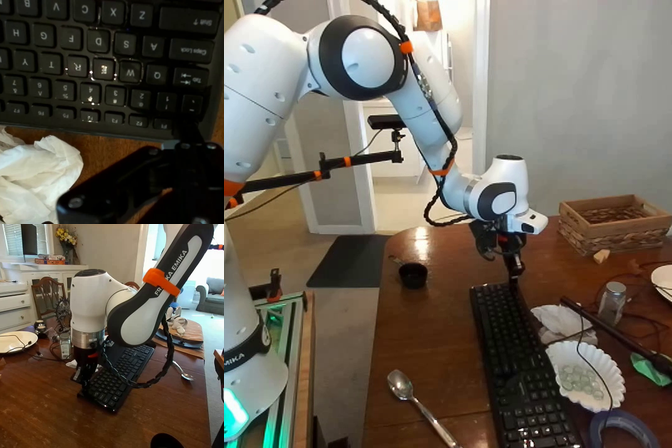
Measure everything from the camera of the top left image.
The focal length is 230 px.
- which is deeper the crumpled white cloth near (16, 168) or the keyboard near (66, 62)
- The crumpled white cloth is farther.
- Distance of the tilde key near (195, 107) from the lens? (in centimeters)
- It's 17 centimeters away.
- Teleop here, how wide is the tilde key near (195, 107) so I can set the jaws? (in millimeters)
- Somewhere near 14 millimeters.
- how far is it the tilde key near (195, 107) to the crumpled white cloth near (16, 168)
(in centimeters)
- Roughly 16 centimeters in a straight line.
